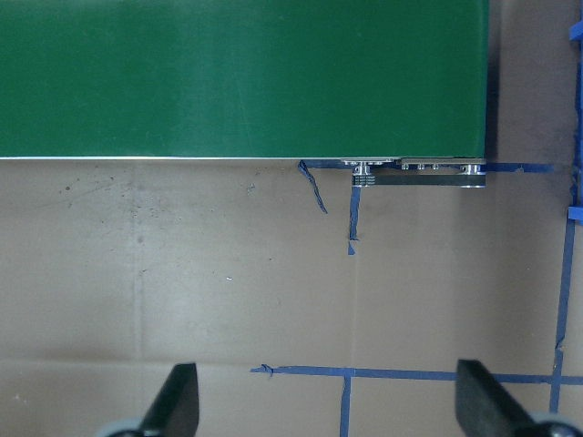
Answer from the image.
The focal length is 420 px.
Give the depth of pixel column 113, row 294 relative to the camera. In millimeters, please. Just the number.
494

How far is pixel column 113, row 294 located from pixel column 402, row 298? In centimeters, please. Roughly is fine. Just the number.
33

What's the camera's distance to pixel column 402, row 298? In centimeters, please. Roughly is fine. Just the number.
48

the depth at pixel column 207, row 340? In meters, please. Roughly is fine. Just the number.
0.49

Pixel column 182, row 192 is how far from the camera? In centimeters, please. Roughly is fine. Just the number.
48

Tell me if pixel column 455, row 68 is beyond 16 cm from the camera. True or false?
True.

